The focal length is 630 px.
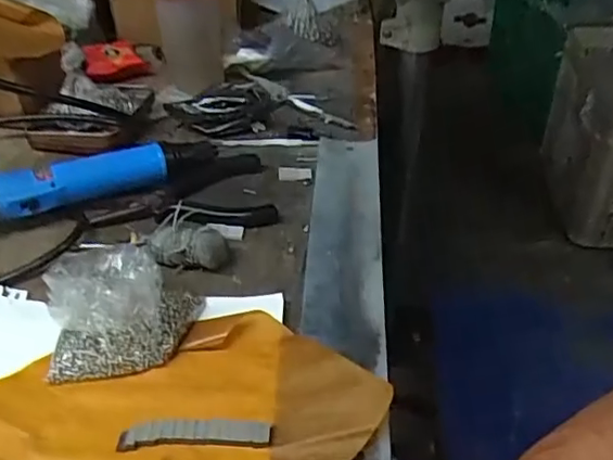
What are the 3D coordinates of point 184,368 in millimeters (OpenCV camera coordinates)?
(-72, 82, 368)

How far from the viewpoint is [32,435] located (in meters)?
0.330

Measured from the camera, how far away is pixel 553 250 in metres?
1.584

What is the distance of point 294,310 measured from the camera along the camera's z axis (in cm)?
41.4

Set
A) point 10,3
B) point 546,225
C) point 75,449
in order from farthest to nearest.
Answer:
point 546,225, point 10,3, point 75,449

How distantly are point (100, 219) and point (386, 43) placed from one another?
0.451 metres

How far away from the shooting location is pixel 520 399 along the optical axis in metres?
1.117

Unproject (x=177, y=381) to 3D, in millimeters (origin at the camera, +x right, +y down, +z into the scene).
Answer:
(-75, 88, 360)

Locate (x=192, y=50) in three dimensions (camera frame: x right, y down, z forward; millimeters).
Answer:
(-140, -221, 762)

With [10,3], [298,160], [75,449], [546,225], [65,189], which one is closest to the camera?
[75,449]

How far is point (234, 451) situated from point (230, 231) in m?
0.198

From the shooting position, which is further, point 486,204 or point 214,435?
point 486,204

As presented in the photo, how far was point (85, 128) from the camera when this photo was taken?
60.6 cm

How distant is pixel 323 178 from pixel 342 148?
0.186ft

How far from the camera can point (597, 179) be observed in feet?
4.746

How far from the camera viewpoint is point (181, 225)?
0.450 metres

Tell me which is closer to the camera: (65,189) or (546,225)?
(65,189)

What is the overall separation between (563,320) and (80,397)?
1112mm

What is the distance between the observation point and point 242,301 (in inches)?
16.28

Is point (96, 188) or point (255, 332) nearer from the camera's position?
point (255, 332)

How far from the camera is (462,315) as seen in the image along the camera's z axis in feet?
3.939

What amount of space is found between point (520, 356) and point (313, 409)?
3.195 ft

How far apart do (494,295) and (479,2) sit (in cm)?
127.5
